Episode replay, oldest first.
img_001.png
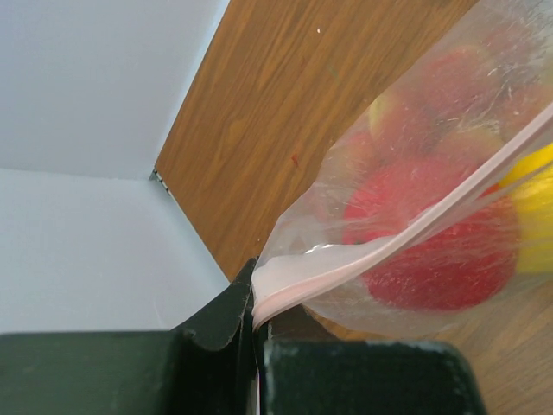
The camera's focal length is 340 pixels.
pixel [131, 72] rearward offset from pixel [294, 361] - 53.1 centimetres
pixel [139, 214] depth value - 64.0 centimetres
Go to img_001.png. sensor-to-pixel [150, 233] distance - 61.6 centimetres
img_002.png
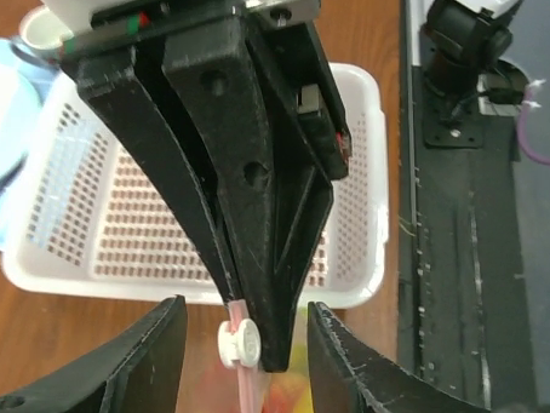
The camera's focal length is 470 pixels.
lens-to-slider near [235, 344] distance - 15.1 centimetres
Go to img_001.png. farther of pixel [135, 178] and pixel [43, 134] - pixel [135, 178]
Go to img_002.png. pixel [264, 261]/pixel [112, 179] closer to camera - pixel [264, 261]
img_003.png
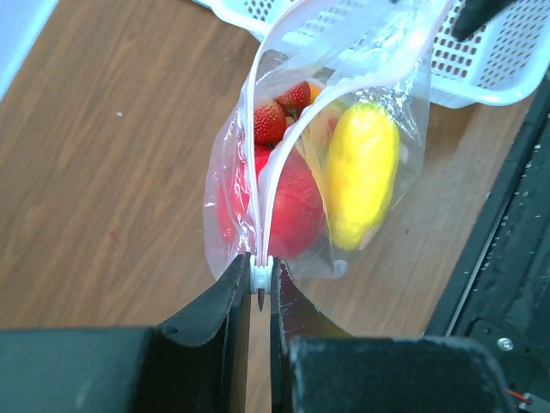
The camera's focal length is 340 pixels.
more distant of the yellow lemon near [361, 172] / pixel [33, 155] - pixel [33, 155]
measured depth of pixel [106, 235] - 46.1 centimetres
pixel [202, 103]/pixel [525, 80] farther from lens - pixel [202, 103]
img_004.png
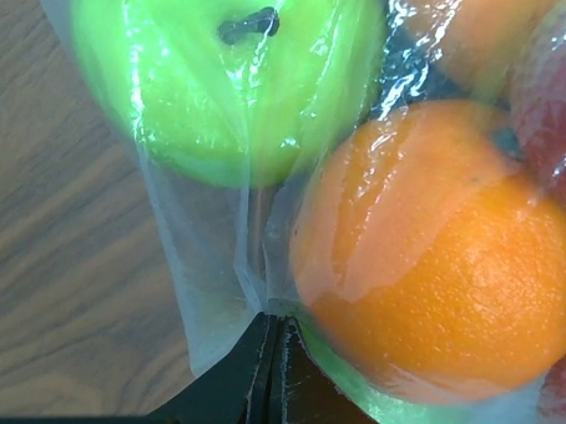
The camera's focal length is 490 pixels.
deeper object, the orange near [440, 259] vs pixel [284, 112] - pixel [284, 112]
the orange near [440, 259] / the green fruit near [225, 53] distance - 7.8 centimetres
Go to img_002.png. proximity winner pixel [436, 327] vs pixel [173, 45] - pixel [173, 45]
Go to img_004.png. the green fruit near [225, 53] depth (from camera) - 13.3 centimetres
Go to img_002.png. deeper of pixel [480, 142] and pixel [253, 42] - pixel [480, 142]
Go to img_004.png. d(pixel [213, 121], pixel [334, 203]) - 4.5 centimetres
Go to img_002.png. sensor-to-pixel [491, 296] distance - 49.5 centimetres
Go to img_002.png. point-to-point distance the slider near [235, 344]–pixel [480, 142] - 51.6 centimetres
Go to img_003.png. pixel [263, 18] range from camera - 44.7 centimetres
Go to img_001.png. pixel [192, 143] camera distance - 63.0 centimetres
